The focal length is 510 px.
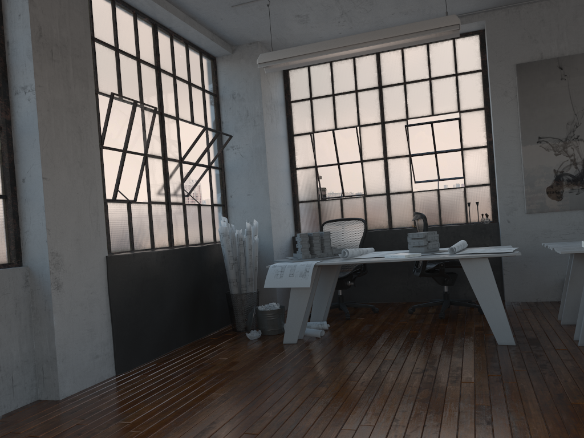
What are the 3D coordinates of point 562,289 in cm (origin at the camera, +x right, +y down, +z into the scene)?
(293, 61, 549)

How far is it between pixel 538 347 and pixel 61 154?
3.65m

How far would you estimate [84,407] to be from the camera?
3122 millimetres

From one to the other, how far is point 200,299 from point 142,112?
6.10 feet

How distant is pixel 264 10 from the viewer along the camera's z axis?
5.20 metres

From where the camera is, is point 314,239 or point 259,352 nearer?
point 259,352

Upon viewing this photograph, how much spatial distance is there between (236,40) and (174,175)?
1.90m

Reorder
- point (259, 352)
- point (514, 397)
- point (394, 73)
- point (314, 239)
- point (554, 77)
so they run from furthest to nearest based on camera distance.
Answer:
point (394, 73)
point (554, 77)
point (314, 239)
point (259, 352)
point (514, 397)

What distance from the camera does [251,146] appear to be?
6086 mm

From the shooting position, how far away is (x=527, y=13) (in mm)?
5511

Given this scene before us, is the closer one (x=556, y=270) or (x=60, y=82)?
(x=60, y=82)

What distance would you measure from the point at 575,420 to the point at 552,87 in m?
4.17

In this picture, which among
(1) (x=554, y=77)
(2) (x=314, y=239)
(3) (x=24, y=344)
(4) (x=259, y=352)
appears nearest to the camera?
(3) (x=24, y=344)

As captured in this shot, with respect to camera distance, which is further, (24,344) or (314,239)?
(314,239)

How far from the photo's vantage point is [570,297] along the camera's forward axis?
4.37 metres

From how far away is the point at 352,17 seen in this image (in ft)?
18.2

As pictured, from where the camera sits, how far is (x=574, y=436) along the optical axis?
2229 millimetres

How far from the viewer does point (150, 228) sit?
4.77 metres

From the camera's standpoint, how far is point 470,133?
19.8ft

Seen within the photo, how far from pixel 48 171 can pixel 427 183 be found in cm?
2909

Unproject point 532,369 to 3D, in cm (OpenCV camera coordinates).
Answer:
(152, 87, 320)

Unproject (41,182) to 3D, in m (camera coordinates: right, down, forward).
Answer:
(-1.63, -0.33, 3.29)

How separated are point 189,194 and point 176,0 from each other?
78.0 inches
